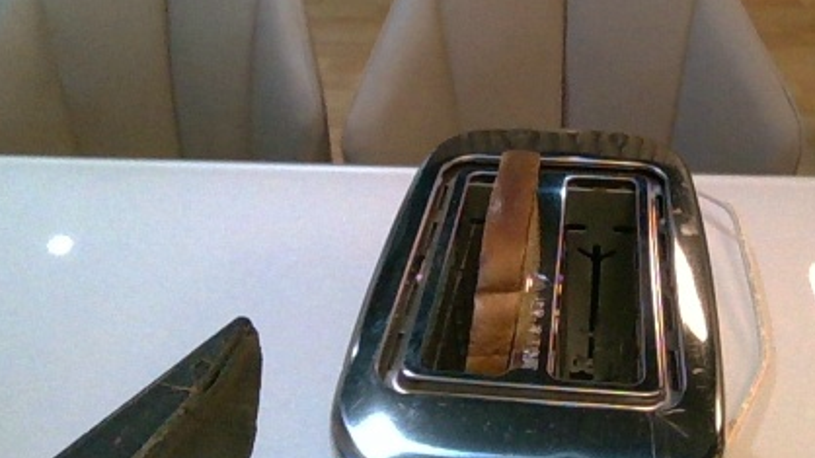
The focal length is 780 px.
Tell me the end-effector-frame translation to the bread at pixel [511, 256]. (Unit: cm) 1.0 cm left, 12.3 cm down, 19.0 cm forward.
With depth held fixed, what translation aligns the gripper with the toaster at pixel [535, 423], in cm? 0.1 cm left, 15.4 cm down.
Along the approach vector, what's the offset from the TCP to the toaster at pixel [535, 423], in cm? About 12.8 cm.
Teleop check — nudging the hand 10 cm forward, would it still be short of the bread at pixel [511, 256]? Yes.
